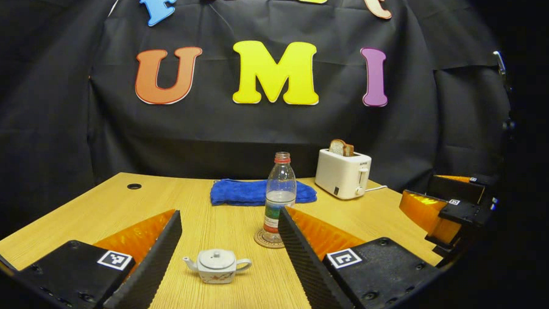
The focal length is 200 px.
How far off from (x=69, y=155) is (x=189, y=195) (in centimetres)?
62.6

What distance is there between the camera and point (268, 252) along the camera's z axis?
0.354 meters

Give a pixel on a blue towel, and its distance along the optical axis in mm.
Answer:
[246, 192], 581 mm

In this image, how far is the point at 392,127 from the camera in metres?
0.775

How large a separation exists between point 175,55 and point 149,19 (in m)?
0.318

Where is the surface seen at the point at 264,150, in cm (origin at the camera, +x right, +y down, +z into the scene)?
(-3.8, -1.6, 76.5)

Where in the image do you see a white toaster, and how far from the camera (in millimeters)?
(343, 172), 580 millimeters

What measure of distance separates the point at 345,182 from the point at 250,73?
56.7 centimetres

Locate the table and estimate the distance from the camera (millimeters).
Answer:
[88, 214], 308 millimeters

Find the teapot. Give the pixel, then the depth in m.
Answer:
[217, 265], 0.229 m

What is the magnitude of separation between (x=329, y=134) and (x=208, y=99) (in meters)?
0.518

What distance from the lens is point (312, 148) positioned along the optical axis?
2.605ft

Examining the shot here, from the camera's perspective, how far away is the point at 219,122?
2.345 ft

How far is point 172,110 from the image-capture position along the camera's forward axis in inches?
26.53

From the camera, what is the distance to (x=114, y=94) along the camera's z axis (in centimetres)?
59.5

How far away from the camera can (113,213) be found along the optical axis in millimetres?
362

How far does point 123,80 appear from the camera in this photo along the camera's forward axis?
600 mm

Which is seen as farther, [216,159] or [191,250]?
[216,159]

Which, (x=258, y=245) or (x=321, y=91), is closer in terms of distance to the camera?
(x=258, y=245)

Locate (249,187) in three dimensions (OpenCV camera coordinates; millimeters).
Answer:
(-78, 123, 624)

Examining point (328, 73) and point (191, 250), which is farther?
point (328, 73)

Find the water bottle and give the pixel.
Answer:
(279, 197)
